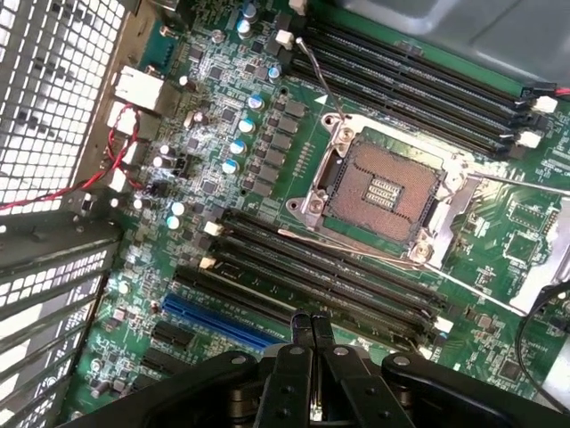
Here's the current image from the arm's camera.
How far away from the viewer does the point at <465, 104> sit?
[A] 14.3 centimetres [B] 28.5 centimetres [C] 20.2 centimetres
Answer:
[C]
distance from camera to the point at <71, 144>?
[A] 11.8 centimetres [B] 7.8 centimetres [C] 17.7 centimetres
Answer:
[C]
Tell me the distance from the viewpoint to the point at <141, 412>.
[A] 14.8 centimetres [B] 7.5 centimetres
Answer:
[B]
Is it more than 50 centimetres from the camera to the point at <551, 199>?
[A] Yes [B] No
Answer:
[B]
Distance between the point at <413, 274> and the point at <71, 144> please
[A] 34.6 centimetres [B] 96.9 centimetres [C] 20.6 centimetres [D] 57.9 centimetres
Answer:
[C]
Length of the straight line joining the point at <141, 412> and the point at <551, 199>?
[A] 24.0 centimetres [B] 14.0 centimetres
Answer:
[A]
Please report the distance between the lens and the point at <413, 274>.
[A] 21.7 centimetres [B] 13.1 centimetres
Answer:
[A]
